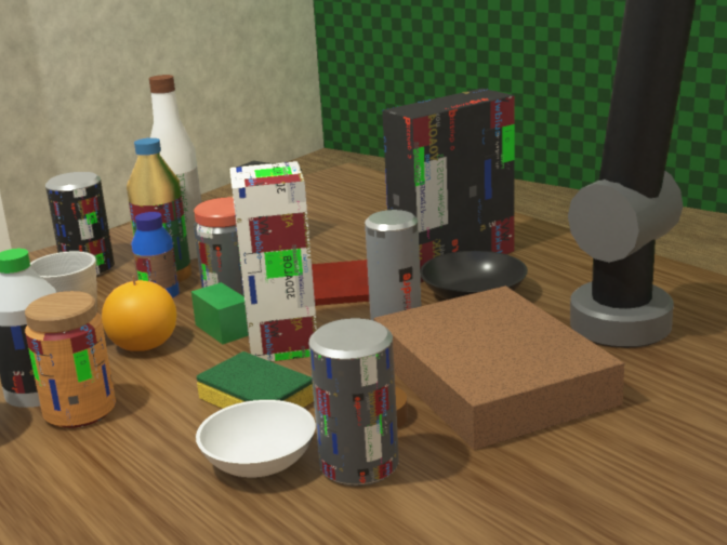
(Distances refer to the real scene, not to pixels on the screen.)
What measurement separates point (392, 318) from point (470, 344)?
0.096 meters

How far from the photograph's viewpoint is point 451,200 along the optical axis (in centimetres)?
117.4

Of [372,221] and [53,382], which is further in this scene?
[372,221]

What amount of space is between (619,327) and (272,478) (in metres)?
0.385

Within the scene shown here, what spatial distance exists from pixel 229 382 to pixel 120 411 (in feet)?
0.357

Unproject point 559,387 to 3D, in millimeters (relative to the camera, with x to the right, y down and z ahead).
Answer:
(169, 99, 865)

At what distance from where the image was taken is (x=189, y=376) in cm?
100.1

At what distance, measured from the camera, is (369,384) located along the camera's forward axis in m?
0.774

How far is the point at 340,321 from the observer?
0.813m

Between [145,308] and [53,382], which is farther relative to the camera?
[145,308]

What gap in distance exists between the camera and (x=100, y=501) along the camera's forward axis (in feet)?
2.665

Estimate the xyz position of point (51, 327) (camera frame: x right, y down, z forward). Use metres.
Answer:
(-0.272, 0.048, 0.879)

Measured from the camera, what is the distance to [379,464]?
804mm

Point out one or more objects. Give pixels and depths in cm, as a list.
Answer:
- jar (69, 359): 89.0 cm
- can (80, 216): 122.2 cm
- box (454, 171): 116.4 cm

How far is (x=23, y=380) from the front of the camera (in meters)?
0.951

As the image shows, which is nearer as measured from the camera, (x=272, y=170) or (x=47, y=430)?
(x=47, y=430)

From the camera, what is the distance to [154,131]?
124.7cm

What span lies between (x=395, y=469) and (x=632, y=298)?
0.328 m
